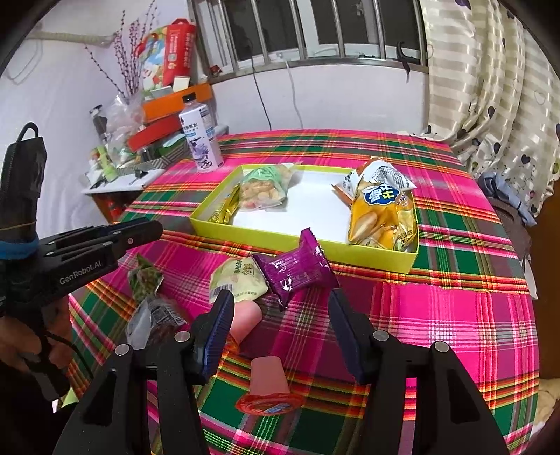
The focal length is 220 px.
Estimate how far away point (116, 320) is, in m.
0.211
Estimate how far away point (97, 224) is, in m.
0.902
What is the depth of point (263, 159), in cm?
44.8
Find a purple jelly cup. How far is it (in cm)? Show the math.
Location: (302, 267)
Edges: (267, 284), (324, 256)
Size in the image = √((324 - 267)² + (284 - 256)²) = 64 px
Physical size ≈ 5.9 cm
Distance = focal length · physical size / size in the image = 220 · 5.9 / 64 = 20.3 cm
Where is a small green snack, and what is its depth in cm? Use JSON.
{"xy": [144, 280], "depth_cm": 20.9}
